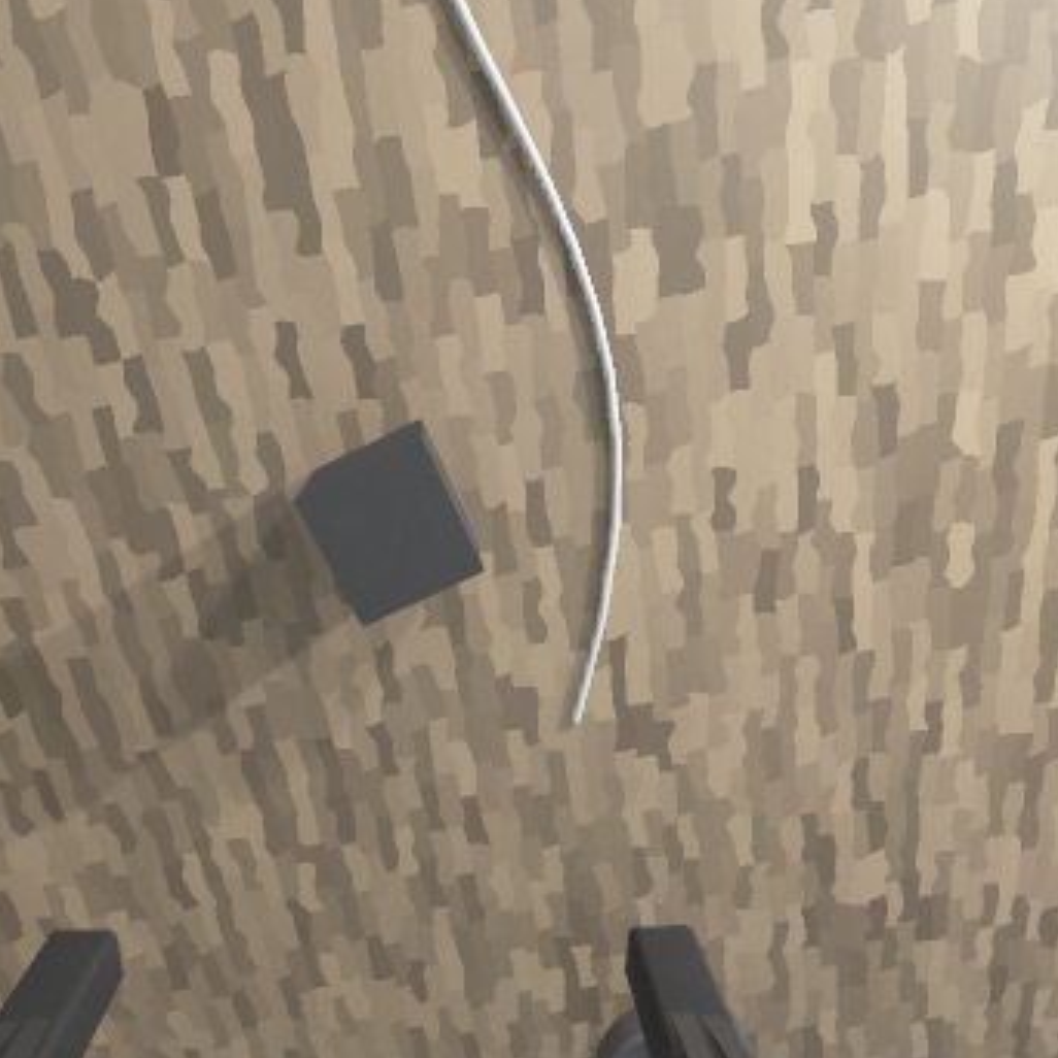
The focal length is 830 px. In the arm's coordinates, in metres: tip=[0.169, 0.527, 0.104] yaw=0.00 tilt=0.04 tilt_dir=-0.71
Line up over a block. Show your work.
Block: pixel (391, 524)
Spot straight below the gripper: (398, 574)
Gap right in the image ≈ -0.002 m
Gap up in the image ≈ 0.018 m
Image right, in the arm's axes = (cos(yaw), sin(yaw)) = (cos(0.00), sin(0.00)) = (1.000, 0.000)
Image up, in the arm's axes = (-sin(yaw), cos(yaw)) = (0.000, 1.000)
Move = gap right × image right + gap up × image up = -0.002 × (1.000, 0.000) + 0.018 × (0.000, 1.000) = (-0.002, 0.018) m
New position = tip + move = (0.169, 0.527) + (-0.002, 0.018) = (0.167, 0.545) m
Distance to move = √((-0.002)² + 0.018²) = 0.018 m
Lined up already (within 0.02 m)? 0.018 < 0.02, so yes
